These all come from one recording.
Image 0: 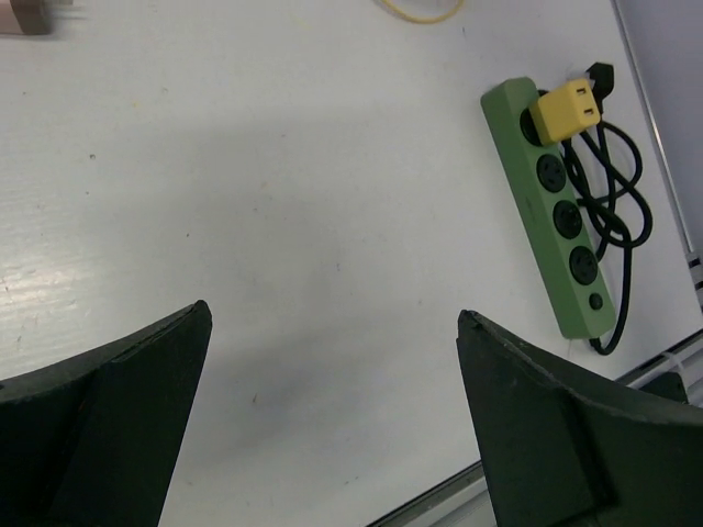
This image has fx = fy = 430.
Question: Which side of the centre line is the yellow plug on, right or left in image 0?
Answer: Right.

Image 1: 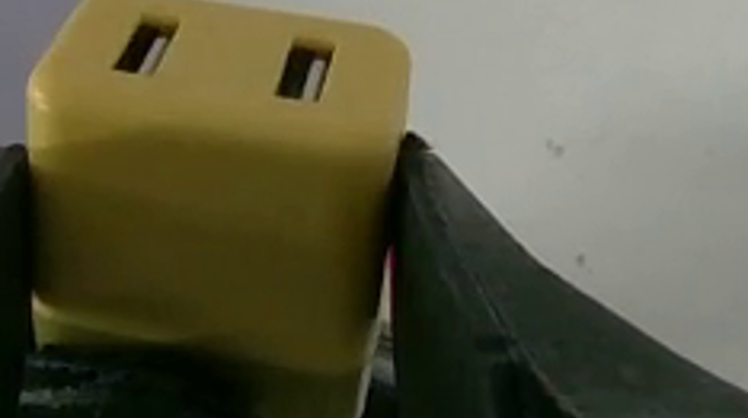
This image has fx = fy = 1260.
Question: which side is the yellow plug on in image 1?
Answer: Left.

